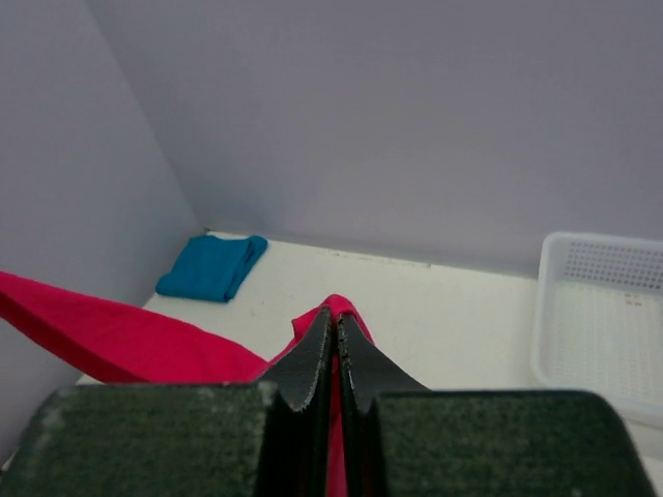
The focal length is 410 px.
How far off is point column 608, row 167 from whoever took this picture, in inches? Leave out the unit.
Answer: 26.5
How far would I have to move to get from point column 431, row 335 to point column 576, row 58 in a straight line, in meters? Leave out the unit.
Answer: 0.525
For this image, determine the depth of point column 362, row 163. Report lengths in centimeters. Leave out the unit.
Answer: 85.5
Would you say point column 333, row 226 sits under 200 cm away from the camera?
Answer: Yes
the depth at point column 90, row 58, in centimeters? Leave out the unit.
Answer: 86.2
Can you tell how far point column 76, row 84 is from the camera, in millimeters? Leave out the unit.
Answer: 842
